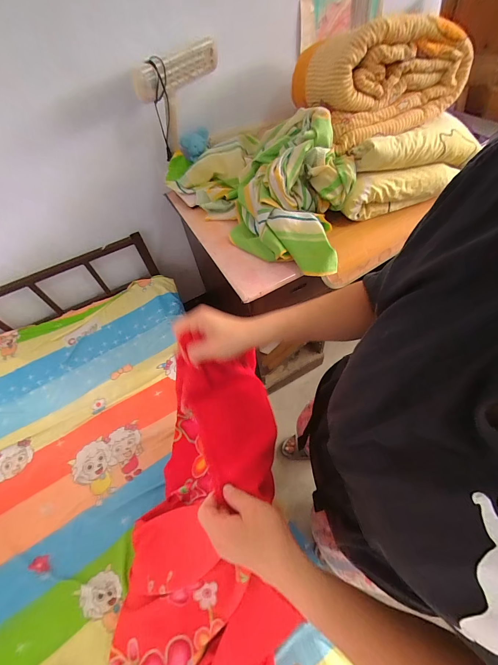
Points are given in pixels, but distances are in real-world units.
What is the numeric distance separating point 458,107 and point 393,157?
70.6cm

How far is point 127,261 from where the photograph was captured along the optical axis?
1.334 meters

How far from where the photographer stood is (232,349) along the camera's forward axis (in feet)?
1.316

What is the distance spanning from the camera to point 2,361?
1220mm

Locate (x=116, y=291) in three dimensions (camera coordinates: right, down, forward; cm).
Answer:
(-66.6, -20.4, 144.2)

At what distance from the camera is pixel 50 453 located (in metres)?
0.980

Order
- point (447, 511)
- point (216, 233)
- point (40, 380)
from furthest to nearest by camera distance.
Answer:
1. point (40, 380)
2. point (216, 233)
3. point (447, 511)

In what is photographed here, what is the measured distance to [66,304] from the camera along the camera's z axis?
53.54 inches

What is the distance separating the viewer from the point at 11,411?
43.02 inches

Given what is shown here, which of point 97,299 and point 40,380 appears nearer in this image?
point 40,380

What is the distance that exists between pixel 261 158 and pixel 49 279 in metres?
0.994

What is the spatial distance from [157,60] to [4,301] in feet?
3.448

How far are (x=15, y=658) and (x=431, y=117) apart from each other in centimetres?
184.9

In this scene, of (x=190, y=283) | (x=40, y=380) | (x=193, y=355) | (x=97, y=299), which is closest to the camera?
(x=193, y=355)

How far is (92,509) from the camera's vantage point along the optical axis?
0.881 m

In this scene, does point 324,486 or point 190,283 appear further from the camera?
point 190,283

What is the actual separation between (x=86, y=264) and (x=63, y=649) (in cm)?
121.8

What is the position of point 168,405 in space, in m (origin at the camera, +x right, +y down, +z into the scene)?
(-0.294, 0.266, 1.048)

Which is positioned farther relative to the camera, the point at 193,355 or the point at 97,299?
the point at 97,299

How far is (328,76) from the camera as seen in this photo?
0.795 metres

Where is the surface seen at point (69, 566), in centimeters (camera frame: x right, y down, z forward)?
(-49.9, 65.1, 80.0)

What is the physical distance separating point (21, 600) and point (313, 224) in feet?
4.199

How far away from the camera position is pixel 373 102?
821mm
